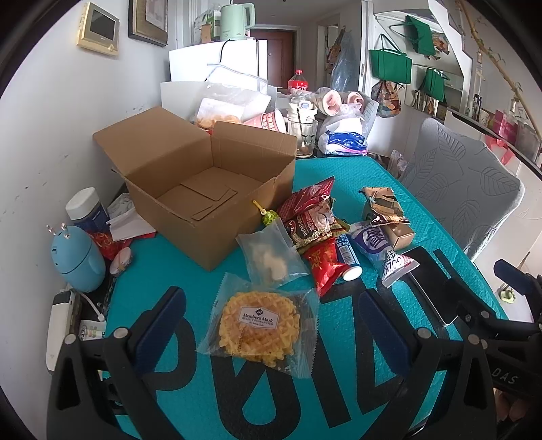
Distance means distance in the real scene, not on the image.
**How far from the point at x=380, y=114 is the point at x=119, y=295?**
228.3 centimetres

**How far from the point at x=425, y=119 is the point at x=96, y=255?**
93.8 centimetres

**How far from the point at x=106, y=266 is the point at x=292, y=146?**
40.5 centimetres

